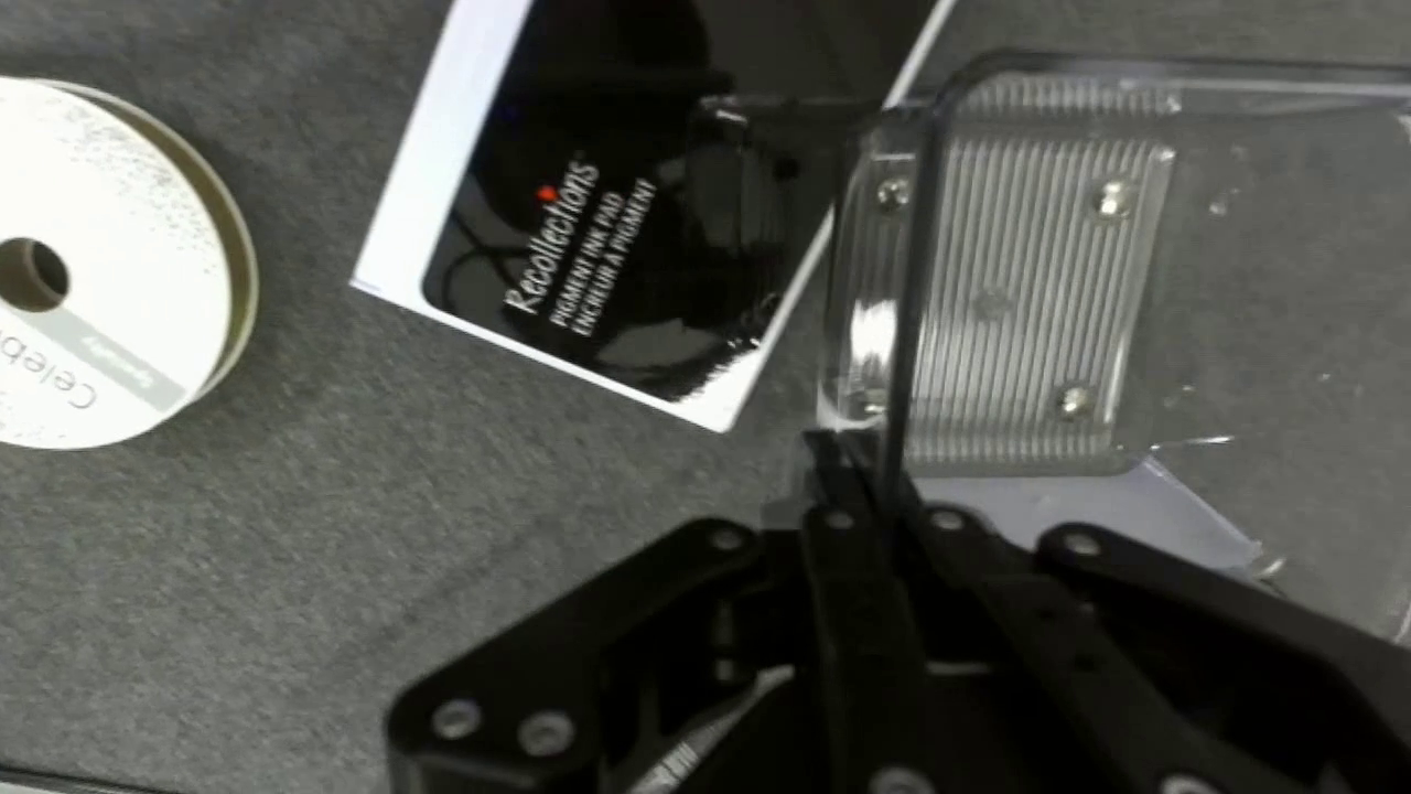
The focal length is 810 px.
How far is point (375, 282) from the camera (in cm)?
24.4
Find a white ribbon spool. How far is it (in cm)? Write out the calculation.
Pixel: (129, 279)
Edges: (128, 105), (128, 438)
Apparent size = 438 - 105 = 333 px
Actual size ~ 9.2 cm
Distance = focal length * actual size / apparent size = 810 * 9.2 / 333 = 22.4 cm
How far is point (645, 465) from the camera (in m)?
0.28
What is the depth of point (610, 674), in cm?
9.4
